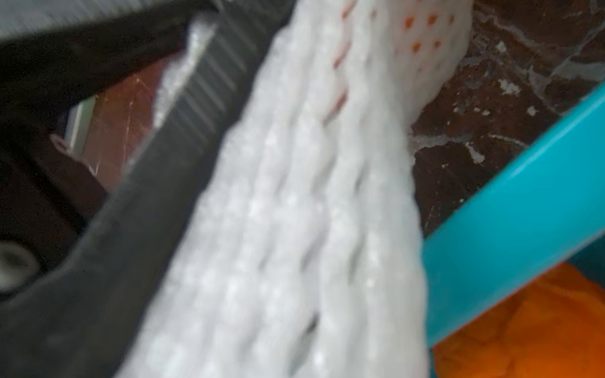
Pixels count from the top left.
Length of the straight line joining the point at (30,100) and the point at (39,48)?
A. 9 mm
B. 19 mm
B.
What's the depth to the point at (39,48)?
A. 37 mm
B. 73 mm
B.
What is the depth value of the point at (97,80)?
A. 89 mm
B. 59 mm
A.
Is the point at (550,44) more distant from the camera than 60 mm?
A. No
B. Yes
B.
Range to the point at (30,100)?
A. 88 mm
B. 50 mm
A.
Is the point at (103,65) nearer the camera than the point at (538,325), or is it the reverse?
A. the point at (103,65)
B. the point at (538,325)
A.
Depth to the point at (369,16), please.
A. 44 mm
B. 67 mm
B.
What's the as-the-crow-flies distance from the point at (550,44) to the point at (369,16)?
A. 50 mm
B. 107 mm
B.
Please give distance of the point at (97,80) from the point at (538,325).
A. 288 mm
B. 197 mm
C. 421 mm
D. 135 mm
D.
